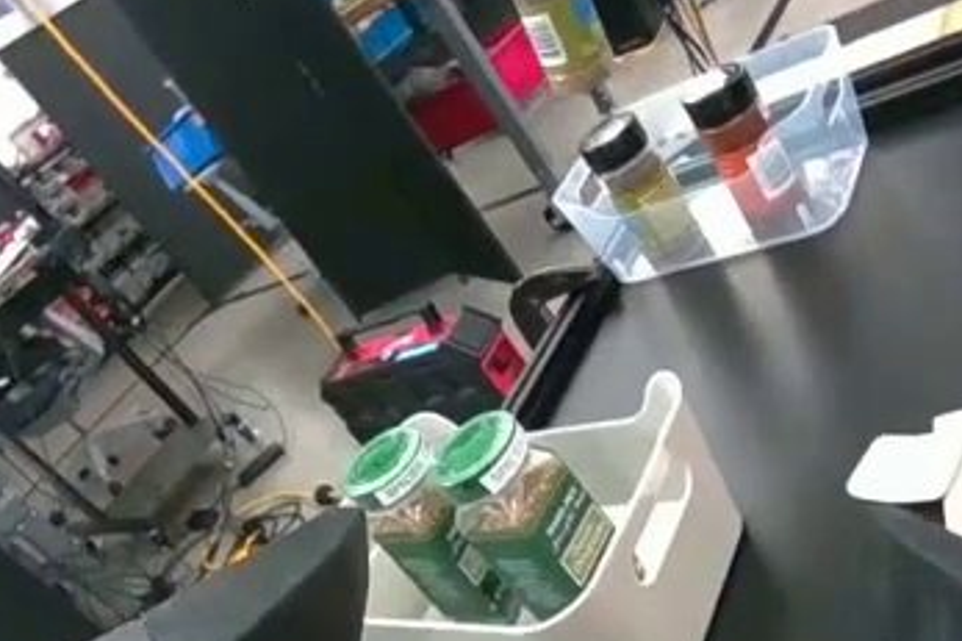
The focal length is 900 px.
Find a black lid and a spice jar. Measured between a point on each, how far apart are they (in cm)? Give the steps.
Black lid: at (724, 95), depth ≈ 55.3 cm
Spice jar: at (639, 178), depth ≈ 59.9 cm
Offset across the image ≈ 6.3 cm
Depth offset = 59.9 − 55.3 = 4.6 cm
Straight-line distance = √(offset across the image² + depth offset²) = √(6.3² + 4.6²) = 7.8 cm
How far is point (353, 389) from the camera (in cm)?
222.1
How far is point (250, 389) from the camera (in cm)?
387.6
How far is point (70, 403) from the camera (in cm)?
370.2
